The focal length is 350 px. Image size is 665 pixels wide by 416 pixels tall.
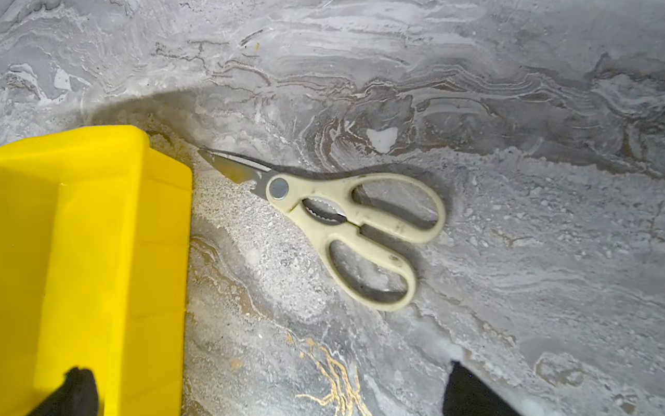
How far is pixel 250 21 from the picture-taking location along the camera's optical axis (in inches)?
11.71

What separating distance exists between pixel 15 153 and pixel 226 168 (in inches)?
6.77

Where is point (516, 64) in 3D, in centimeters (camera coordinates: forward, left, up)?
(24.6, -11.6, 8.8)

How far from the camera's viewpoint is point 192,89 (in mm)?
301

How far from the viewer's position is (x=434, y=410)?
0.752ft

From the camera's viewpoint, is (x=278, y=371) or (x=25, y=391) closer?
(x=278, y=371)

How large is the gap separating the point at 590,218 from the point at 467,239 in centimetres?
6.4

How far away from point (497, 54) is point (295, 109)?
143mm

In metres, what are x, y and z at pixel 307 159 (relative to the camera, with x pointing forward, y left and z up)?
(0.268, 0.021, 0.035)

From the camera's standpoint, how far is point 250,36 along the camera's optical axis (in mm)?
295

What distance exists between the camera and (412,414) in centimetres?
23.1

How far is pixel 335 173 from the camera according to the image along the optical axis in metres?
0.26

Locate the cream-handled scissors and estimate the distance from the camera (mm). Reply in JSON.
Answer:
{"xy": [298, 202], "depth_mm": 254}

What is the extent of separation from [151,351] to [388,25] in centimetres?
27.9

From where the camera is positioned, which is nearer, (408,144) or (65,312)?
(408,144)

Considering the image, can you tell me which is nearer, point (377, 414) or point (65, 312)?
point (377, 414)

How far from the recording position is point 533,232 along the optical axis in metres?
0.23

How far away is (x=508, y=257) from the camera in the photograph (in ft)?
0.76
